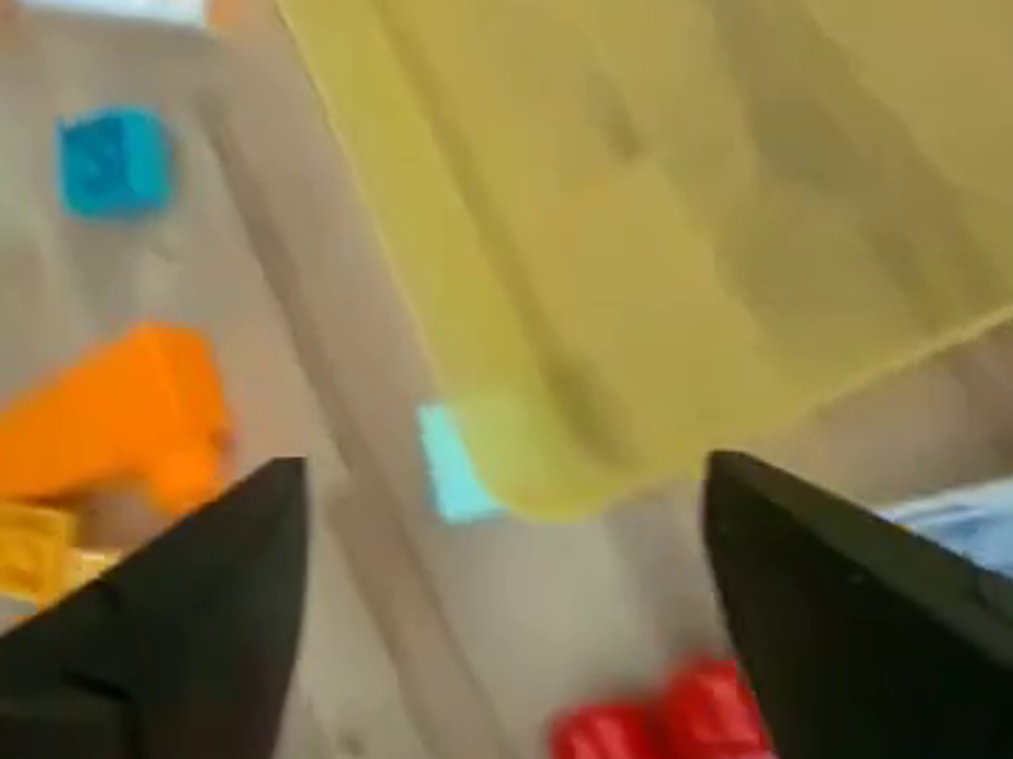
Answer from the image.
Is the blue block seen at [114, 145] too wide to fit in the gripper, which opens to 2.3 centimeters?
a: Yes
b: No
a: Yes
Could you check if the blue block seen at [114, 145] is to the left or right of the yellow tray seen at [777, 102] in this image?
a: left
b: right
a: left
